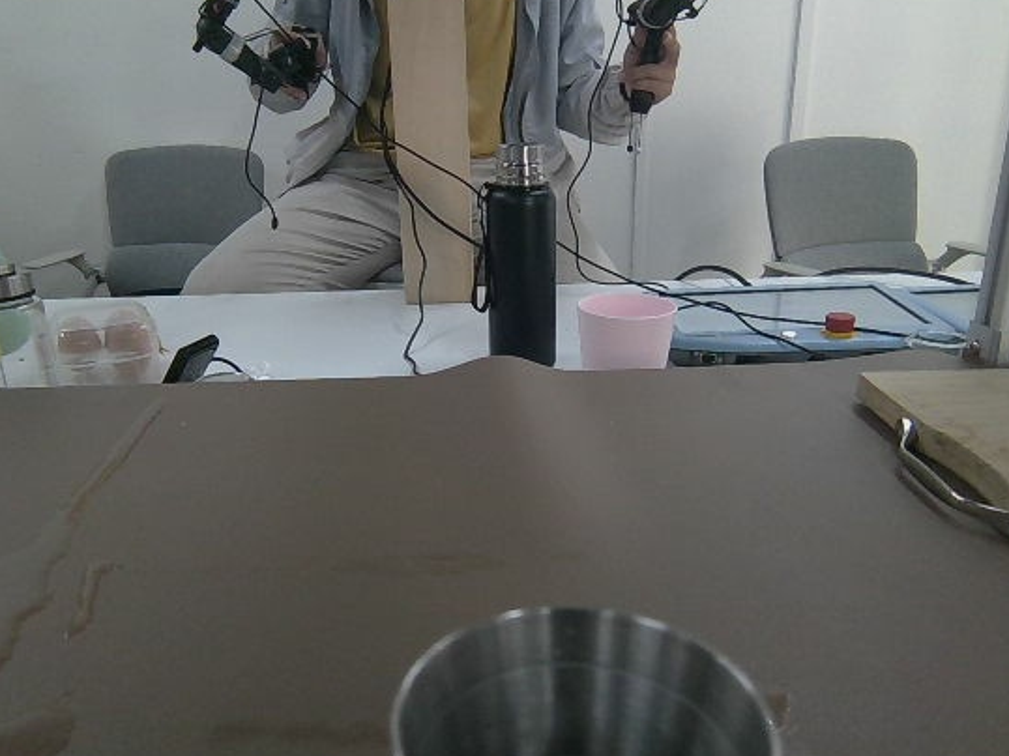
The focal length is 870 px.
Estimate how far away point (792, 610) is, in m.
0.326
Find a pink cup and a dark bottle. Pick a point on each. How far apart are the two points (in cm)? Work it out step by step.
Pink cup: at (626, 330), depth ≈ 64.1 cm
Dark bottle: at (521, 204), depth ≈ 84.5 cm
Difference in the image plane ≈ 15.4 cm
Depth difference = 84.5 - 64.1 = 20.4 cm
Total distance = sqrt(difference in the image plane^2 + depth difference^2) = sqrt(15.4^2 + 20.4^2) = 25.6 cm
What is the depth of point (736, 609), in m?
0.328
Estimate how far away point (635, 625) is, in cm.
20.4
